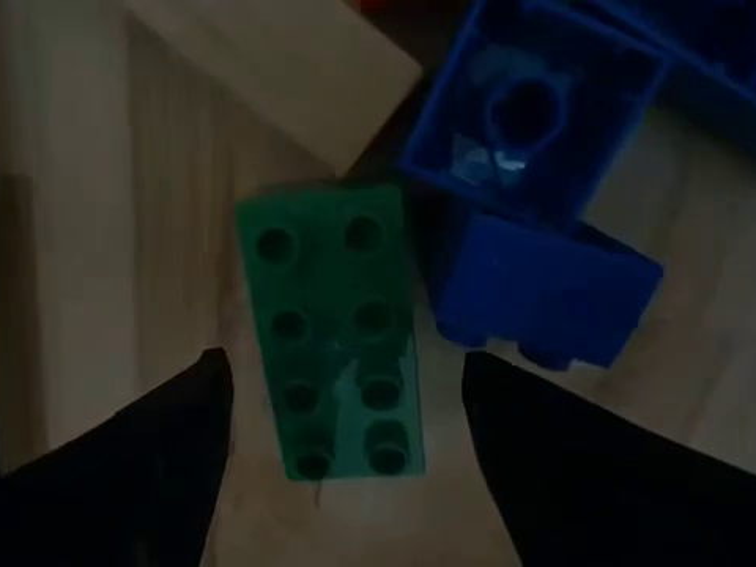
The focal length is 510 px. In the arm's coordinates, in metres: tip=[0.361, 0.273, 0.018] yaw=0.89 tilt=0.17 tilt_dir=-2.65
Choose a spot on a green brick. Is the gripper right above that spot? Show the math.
Green brick: at (322, 235)
Where the gripper would land: (360, 377)
Error right in the image ≈ -0.008 m
Error up in the image ≈ 0.032 m
Image right, in the arm's axes = (cos(yaw), sin(yaw)) = (cos(0.89), sin(0.89)) = (0.629, 0.777)
Image up, in the arm's axes = (-sin(yaw), cos(yaw)) = (-0.777, 0.629)
Move = error right * image right + error up * image up = -0.008 * (0.629, 0.777) + 0.032 * (-0.777, 0.629) = (-0.030, 0.014) m
Goal = tip + move = (0.361, 0.273) + (-0.030, 0.014) = (0.331, 0.287) m
Length of the move = sqrt((-0.030)^2 + 0.014^2) = 0.033 m
Lined up (within 0.02 m)? 0.033 >= 0.02, so no
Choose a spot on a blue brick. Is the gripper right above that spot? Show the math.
Blue brick: at (550, 79)
Where the gripper would land: (360, 377)
Error right in the image ≈ 0.029 m
Error up in the image ≈ 0.058 m
Image right, in the arm's axes = (cos(yaw), sin(yaw)) = (cos(0.89), sin(0.89)) = (0.629, 0.777)
Image up, in the arm's axes = (-sin(yaw), cos(yaw)) = (-0.777, 0.629)
Move = error right * image right + error up * image up = 0.029 * (0.629, 0.777) + 0.058 * (-0.777, 0.629) = (-0.027, 0.059) m
Goal = tip + move = (0.361, 0.273) + (-0.027, 0.059) = (0.334, 0.332) m
Length of the move = sqrt((-0.027)^2 + 0.059^2) = 0.065 m
Lined up (within 0.02 m)? 0.065 >= 0.02, so no
